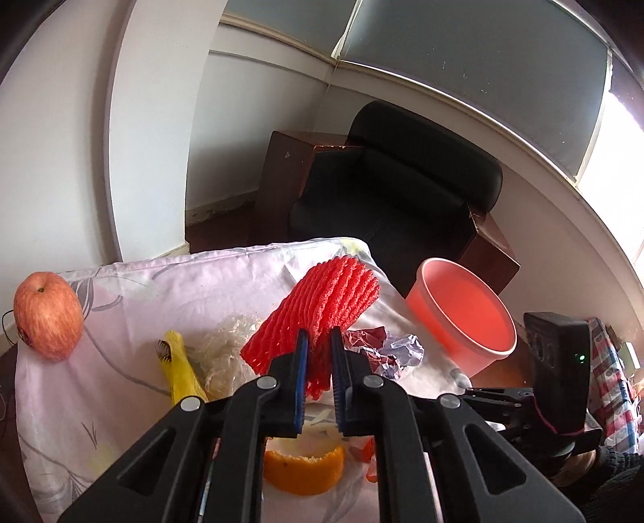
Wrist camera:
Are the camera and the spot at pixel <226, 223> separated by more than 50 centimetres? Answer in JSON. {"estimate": true}
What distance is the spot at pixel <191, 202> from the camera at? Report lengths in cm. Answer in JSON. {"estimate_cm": 104.6}
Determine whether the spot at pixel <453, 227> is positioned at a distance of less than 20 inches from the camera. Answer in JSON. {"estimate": false}
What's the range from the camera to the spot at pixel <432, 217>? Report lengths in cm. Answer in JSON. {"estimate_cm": 100.8}
